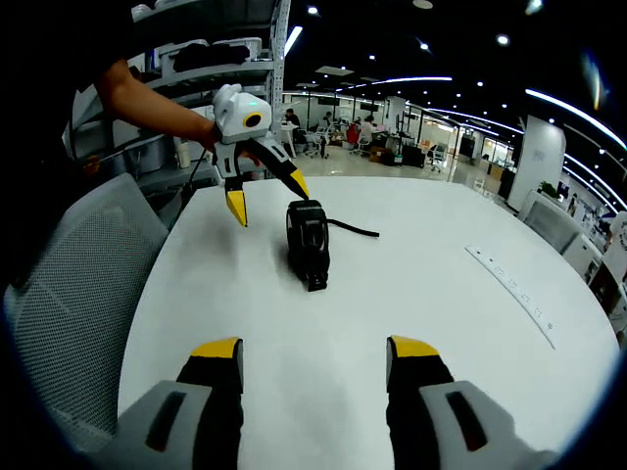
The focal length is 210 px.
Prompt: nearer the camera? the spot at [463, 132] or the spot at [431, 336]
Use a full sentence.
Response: Comparing the spot at [463, 132] with the spot at [431, 336], the nearer to the camera is the spot at [431, 336].

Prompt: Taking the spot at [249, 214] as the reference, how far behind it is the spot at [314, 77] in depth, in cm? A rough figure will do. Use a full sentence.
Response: From the camera, the spot at [314, 77] is more distant than the spot at [249, 214] by 423 centimeters.

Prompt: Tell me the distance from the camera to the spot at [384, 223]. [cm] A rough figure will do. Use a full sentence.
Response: Relative to the camera, the spot at [384, 223] sits at a depth of 40 centimeters.

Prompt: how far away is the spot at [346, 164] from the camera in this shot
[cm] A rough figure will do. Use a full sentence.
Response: The spot at [346, 164] is at a depth of 398 centimeters.

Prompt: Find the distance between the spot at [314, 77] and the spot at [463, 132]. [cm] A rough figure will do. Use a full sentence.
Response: A straight line from the spot at [314, 77] to the spot at [463, 132] would be 476 centimeters long.

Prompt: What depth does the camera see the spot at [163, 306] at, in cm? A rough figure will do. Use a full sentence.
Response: The camera is separated from the spot at [163, 306] by 20 centimeters.

